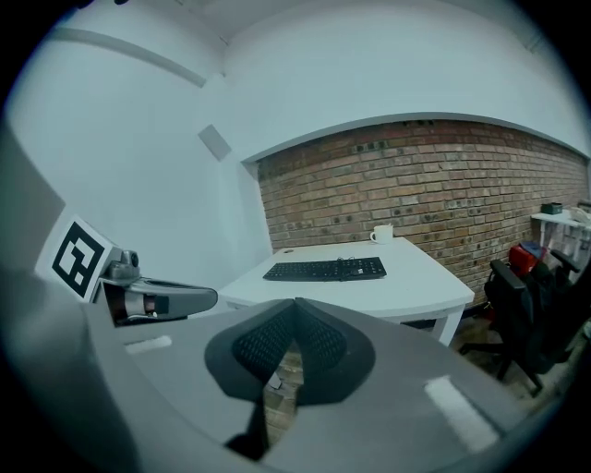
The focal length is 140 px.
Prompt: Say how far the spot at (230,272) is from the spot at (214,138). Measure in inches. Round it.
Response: Looks like 34 inches.

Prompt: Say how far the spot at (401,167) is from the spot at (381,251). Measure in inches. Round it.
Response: Looks like 20 inches.

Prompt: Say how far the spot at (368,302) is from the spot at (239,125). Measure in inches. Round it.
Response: Looks like 45 inches.

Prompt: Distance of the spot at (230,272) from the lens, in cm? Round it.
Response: 84 centimeters from the camera.

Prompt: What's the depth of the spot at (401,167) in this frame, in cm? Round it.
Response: I'd estimate 64 centimeters.

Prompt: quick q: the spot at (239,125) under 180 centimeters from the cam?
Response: Yes

